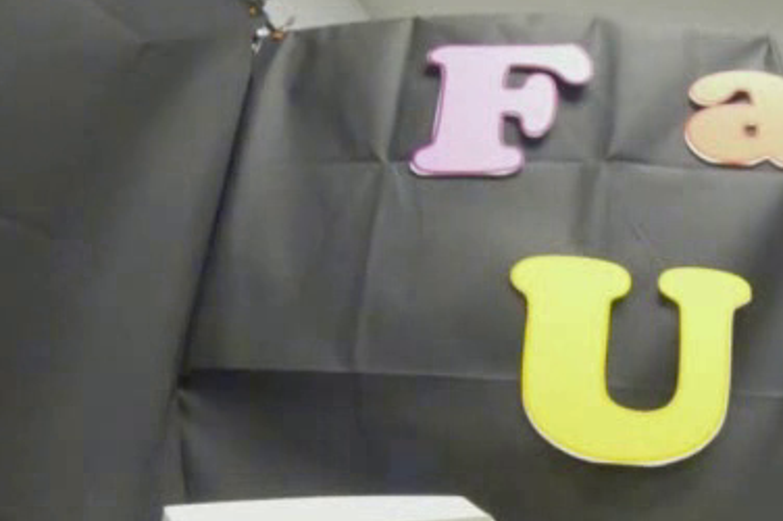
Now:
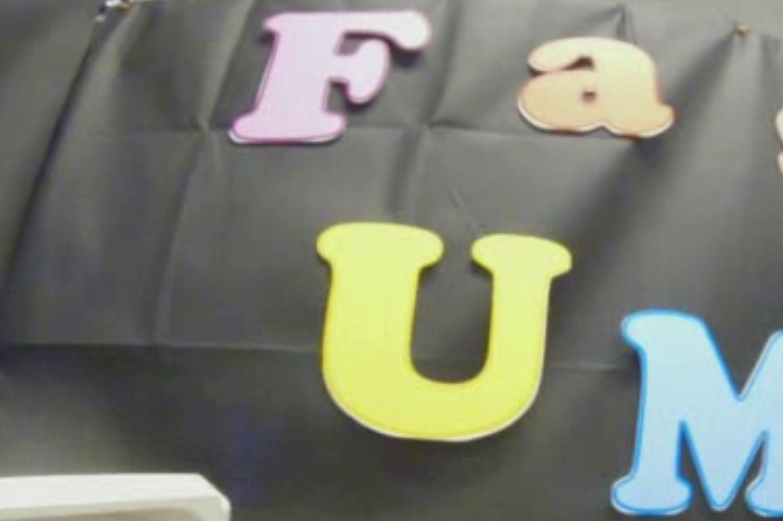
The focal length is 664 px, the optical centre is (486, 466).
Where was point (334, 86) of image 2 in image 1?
[507, 120]
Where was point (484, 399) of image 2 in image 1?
[676, 425]
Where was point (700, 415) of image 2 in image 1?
out of view
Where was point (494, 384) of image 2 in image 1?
[685, 411]
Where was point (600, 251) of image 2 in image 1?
[776, 282]
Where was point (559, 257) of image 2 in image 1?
[739, 289]
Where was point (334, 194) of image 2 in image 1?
[521, 227]
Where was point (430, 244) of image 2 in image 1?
[618, 277]
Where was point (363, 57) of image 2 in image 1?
[531, 91]
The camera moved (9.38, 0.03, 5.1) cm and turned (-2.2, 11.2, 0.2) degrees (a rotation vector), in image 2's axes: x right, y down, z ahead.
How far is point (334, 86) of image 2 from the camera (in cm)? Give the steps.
Same point in image 1: (507, 120)
Lens distortion: too large to triangulate
Estimated depth: about 92.6 cm
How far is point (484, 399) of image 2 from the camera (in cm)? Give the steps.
Same point in image 1: (676, 425)
Lens distortion: too large to triangulate
Estimated depth: about 92.9 cm
